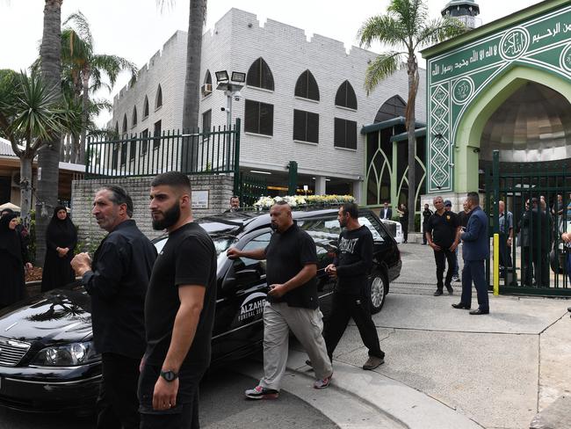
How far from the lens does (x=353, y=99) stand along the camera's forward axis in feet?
85.9

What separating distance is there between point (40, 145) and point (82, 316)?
7891 millimetres

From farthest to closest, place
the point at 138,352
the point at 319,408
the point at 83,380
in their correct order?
the point at 319,408 → the point at 83,380 → the point at 138,352

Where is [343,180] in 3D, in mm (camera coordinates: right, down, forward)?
(3267, -1920, 27047)

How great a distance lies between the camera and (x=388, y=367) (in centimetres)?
505

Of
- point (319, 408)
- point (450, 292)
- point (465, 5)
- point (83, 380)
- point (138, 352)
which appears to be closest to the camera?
point (138, 352)

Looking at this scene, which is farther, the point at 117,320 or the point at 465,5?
the point at 465,5

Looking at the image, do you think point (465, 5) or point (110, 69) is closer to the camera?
point (110, 69)

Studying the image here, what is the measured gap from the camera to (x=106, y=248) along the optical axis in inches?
112

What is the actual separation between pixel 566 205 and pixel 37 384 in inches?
309

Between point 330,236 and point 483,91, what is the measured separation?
13.7m

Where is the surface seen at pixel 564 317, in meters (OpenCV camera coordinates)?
(3.86, 1.43, 6.59)

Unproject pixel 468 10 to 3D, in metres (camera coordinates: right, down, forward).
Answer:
(13.64, -15.21, 35.47)

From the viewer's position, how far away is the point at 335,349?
5504 mm

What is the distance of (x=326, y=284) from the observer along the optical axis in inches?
243

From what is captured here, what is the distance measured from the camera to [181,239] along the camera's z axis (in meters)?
2.30

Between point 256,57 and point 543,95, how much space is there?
502 inches

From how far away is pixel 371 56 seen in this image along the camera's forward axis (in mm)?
27062

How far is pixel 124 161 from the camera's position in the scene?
11180 millimetres

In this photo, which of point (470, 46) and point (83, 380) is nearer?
point (83, 380)

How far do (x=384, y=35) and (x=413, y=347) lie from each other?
673 inches

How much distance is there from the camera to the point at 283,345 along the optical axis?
4.38 m

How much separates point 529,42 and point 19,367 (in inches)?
695
